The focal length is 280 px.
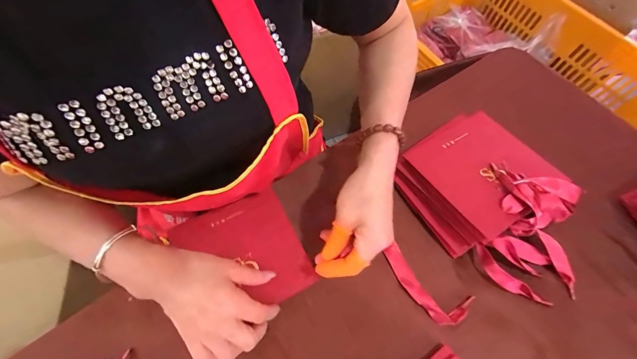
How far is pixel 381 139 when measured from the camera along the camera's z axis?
283 millimetres

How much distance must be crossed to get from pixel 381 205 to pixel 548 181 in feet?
0.637

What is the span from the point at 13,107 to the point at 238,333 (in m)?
0.239

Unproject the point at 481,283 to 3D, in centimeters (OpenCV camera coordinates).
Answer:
(19.4, 12.4, 33.8)

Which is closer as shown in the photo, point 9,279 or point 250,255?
point 250,255

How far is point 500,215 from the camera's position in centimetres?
31.8

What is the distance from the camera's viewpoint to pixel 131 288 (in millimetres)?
266

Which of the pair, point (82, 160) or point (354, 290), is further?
point (354, 290)

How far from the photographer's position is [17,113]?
16.4 centimetres

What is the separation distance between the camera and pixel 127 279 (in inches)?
10.39

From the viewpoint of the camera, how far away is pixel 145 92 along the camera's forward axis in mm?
190

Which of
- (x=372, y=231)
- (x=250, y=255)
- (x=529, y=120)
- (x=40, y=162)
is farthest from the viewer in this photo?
(x=529, y=120)

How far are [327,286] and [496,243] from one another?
20.3 centimetres

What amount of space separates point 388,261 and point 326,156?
0.160m

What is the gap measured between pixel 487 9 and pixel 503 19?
69 mm

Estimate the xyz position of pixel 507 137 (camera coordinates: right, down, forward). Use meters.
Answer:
(0.243, -0.054, 0.366)

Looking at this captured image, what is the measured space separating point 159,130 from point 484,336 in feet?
1.274

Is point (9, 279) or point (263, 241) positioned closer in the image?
point (263, 241)

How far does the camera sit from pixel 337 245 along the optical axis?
11.21 inches

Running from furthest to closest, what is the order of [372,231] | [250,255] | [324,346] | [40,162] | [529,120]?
[529,120] > [250,255] > [324,346] > [372,231] > [40,162]

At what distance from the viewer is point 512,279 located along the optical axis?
0.320 metres

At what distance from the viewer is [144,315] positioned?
0.322 meters

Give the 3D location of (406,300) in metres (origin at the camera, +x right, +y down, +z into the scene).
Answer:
(0.103, 0.142, 0.334)
